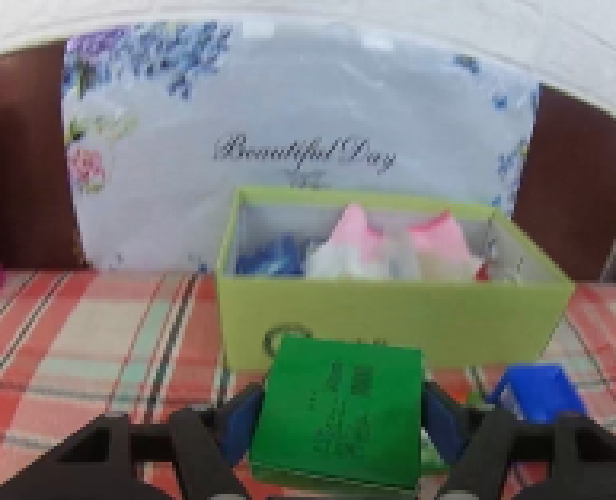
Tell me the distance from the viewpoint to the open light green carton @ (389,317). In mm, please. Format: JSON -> {"value_mm": 266}
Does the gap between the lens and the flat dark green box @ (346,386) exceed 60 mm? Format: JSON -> {"value": true}
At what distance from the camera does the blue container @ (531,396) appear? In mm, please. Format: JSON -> {"value_mm": 210}
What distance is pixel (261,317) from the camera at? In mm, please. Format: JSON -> {"value_mm": 258}
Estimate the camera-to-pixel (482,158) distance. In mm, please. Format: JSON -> {"value_mm": 381}
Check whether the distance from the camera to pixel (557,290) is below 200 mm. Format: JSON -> {"value": false}
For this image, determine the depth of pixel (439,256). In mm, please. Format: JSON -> {"value_mm": 373}
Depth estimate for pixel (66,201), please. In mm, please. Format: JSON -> {"value_mm": 362}
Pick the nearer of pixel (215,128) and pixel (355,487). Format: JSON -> {"value": "pixel (355,487)"}
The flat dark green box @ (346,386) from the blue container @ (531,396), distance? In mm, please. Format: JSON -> {"value_mm": 159}
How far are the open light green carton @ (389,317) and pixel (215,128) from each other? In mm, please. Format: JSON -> {"value_mm": 231}
